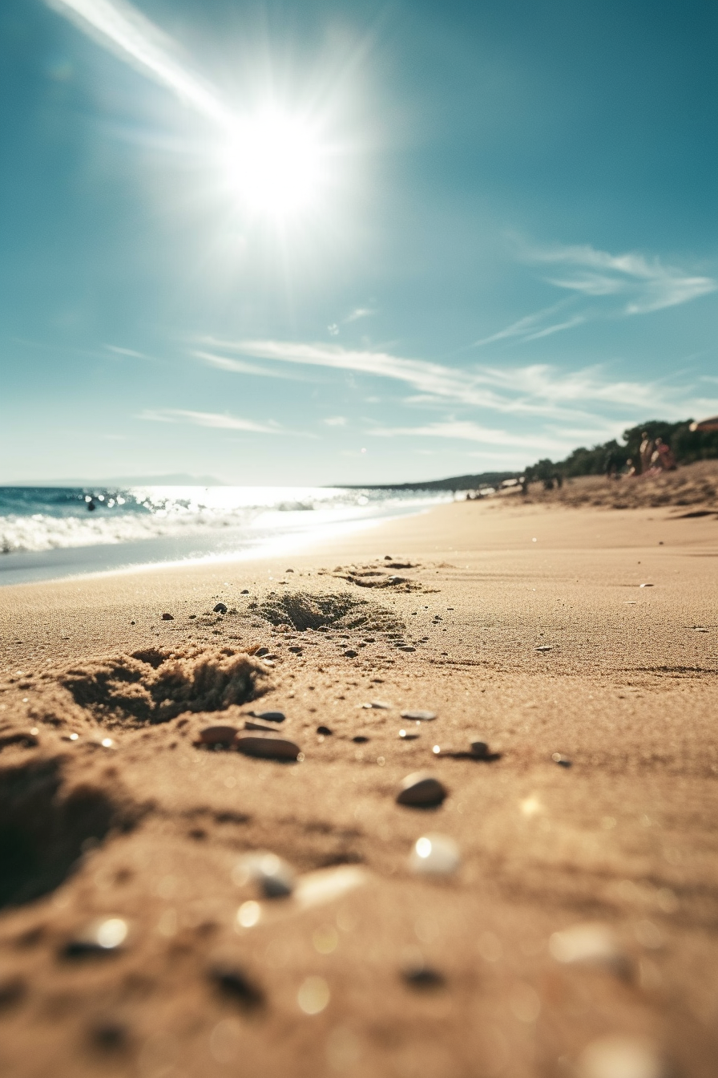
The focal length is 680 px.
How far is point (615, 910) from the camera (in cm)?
23.8
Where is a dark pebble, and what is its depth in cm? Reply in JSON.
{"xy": [267, 747], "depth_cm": 35.4}
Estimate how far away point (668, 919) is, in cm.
23.5
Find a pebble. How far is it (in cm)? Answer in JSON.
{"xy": [589, 948], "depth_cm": 22.0}
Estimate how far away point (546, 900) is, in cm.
24.3
